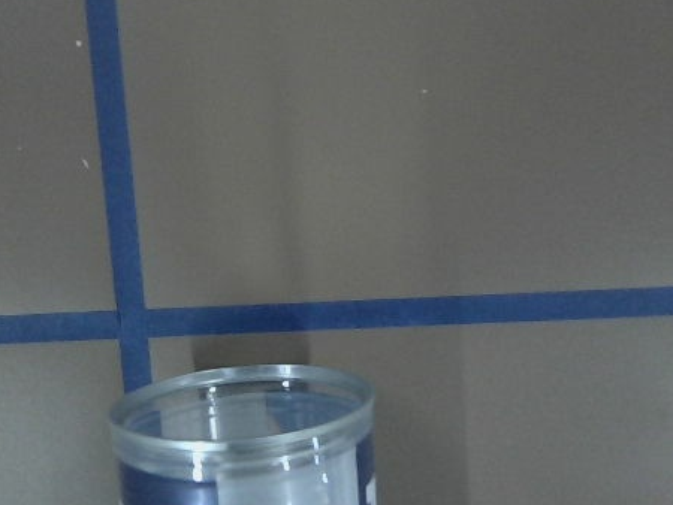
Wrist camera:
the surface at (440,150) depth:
9.2 inches.
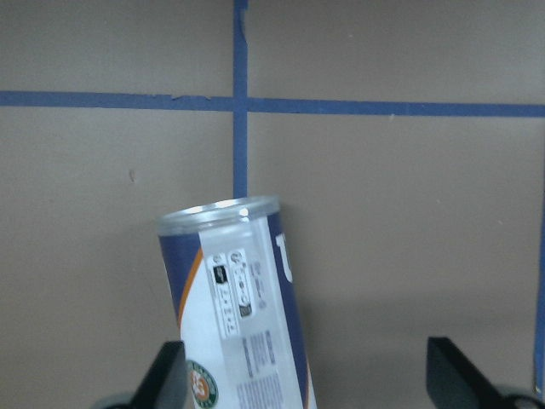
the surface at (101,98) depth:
10.3 inches.
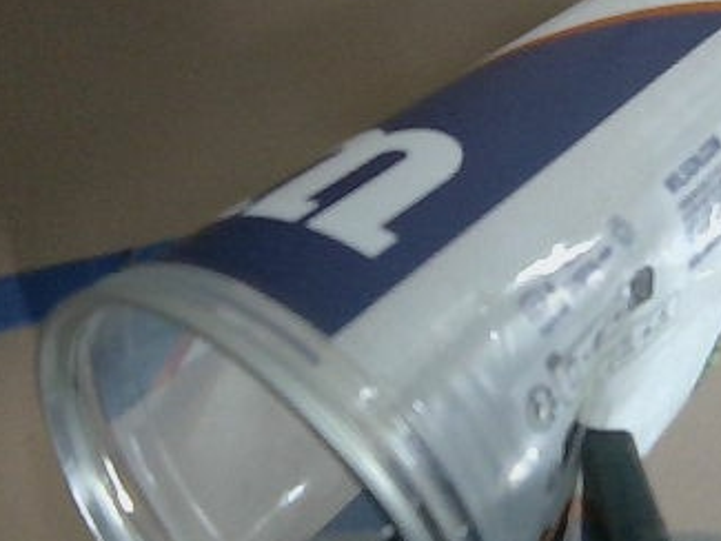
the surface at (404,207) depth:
5.8 inches.
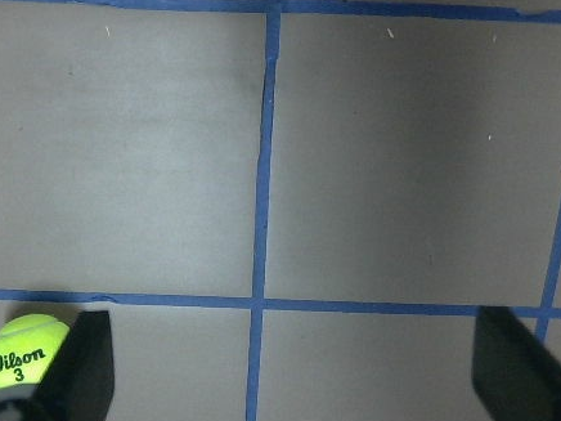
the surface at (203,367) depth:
20.3 inches.
